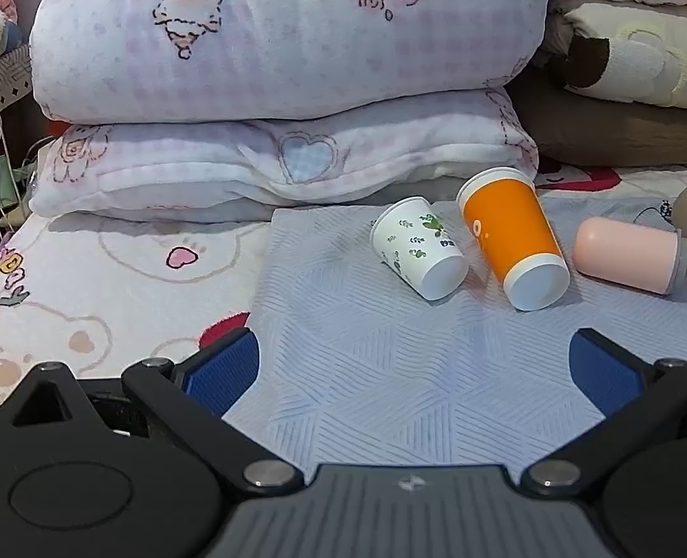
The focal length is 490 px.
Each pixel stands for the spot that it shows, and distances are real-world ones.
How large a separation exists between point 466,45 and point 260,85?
224 millimetres

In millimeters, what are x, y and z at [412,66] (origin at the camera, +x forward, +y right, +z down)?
(473, 69, -223)

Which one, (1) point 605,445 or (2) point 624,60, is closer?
(1) point 605,445

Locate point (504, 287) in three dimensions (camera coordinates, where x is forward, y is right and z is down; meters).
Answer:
(0.413, 0.141, 0.009)

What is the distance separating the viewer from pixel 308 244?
52.8cm

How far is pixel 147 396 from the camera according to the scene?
86 millimetres

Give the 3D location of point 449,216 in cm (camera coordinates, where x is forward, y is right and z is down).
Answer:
(53.7, 11.9, -7.1)

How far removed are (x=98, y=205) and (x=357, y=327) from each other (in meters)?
0.36

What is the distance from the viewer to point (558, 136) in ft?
2.01

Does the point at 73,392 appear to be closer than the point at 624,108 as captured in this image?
Yes

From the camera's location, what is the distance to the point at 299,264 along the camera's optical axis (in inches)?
19.76

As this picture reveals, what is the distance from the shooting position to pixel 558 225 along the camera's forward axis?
52.2 centimetres

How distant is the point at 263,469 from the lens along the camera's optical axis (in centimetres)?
6.7

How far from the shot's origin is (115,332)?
0.46 metres

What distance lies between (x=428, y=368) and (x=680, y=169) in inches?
22.67

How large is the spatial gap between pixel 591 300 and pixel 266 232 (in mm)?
373

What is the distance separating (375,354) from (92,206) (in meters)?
0.40

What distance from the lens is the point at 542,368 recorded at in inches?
14.70

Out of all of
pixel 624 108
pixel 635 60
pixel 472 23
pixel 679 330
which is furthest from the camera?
pixel 624 108

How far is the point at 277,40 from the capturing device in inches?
17.85

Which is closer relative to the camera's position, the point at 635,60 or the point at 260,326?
the point at 260,326

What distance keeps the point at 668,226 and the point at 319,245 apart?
42.4 cm

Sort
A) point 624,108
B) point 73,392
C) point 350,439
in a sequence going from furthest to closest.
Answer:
point 624,108, point 350,439, point 73,392
